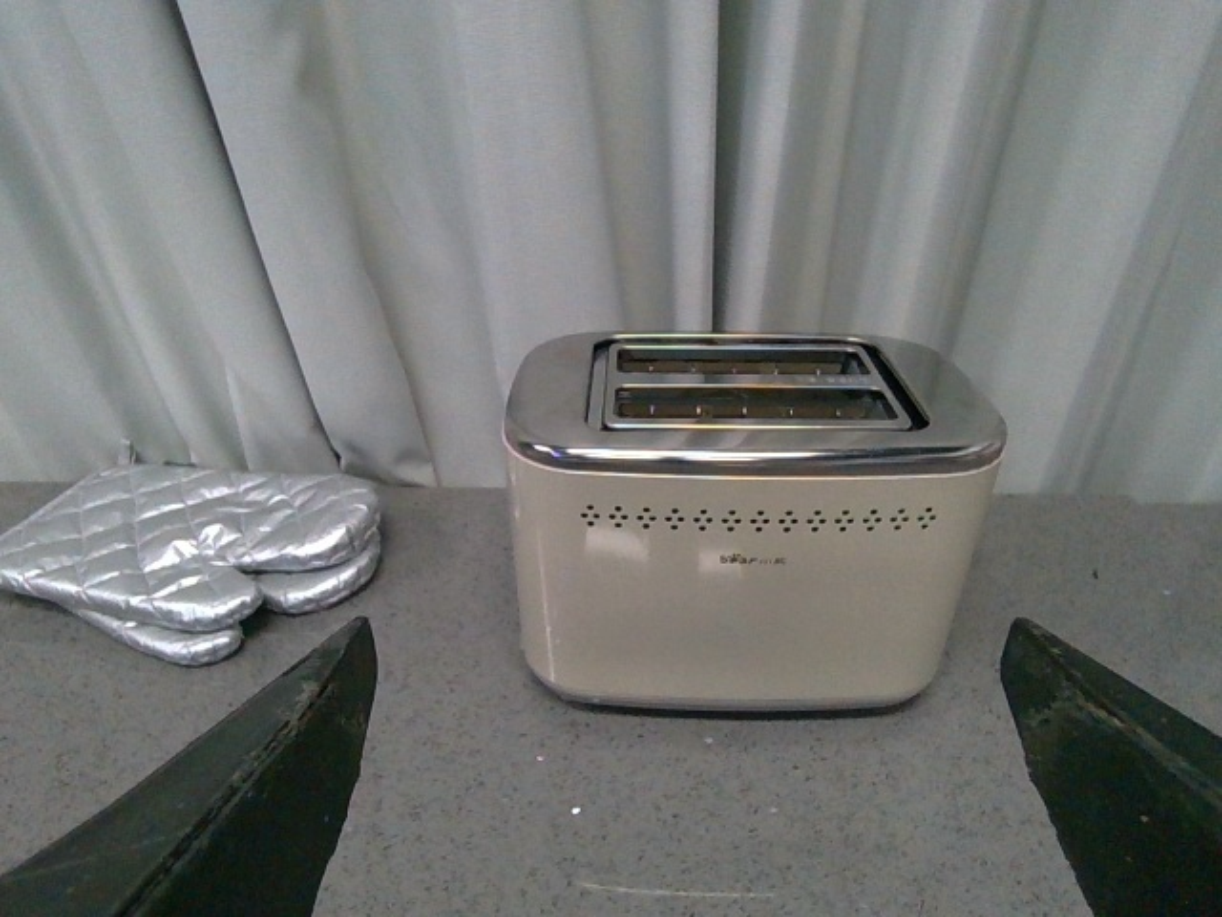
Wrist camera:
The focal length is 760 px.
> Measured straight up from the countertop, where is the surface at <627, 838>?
0.0 inches.
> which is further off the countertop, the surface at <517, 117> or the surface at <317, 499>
The surface at <517, 117>.
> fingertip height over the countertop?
10.9 inches.
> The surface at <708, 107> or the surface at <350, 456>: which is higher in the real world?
The surface at <708, 107>.
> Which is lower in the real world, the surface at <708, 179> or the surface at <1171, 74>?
The surface at <708, 179>.
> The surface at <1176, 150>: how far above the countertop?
10.7 inches.
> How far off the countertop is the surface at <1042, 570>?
0.0 inches.
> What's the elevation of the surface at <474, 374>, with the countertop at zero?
3.6 inches.
